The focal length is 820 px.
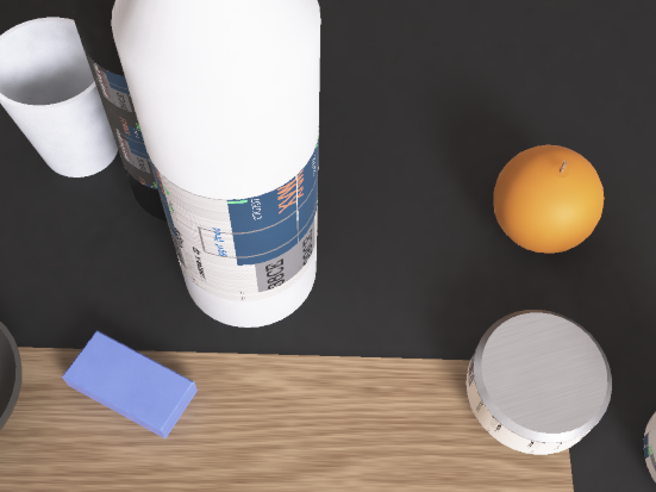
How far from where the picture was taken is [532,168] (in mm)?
523

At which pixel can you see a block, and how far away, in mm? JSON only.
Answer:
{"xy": [130, 384], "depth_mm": 495}

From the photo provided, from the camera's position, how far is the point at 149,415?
48.6cm

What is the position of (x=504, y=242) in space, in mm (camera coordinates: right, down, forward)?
(124, -3, 570)

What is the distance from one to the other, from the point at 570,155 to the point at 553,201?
0.039m

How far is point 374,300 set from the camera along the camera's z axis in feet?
1.791

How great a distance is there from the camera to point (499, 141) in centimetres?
61.3

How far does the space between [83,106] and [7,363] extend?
163 mm

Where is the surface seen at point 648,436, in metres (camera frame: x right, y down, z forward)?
(0.197, 0.117, 0.490)

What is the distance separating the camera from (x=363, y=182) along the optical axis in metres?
0.592

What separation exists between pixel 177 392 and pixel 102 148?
0.605ft

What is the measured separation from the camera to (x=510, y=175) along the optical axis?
532mm

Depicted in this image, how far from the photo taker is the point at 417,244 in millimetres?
567

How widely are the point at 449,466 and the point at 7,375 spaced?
271 mm

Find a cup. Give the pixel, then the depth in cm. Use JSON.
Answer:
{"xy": [48, 78], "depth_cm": 57.3}

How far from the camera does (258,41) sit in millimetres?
325
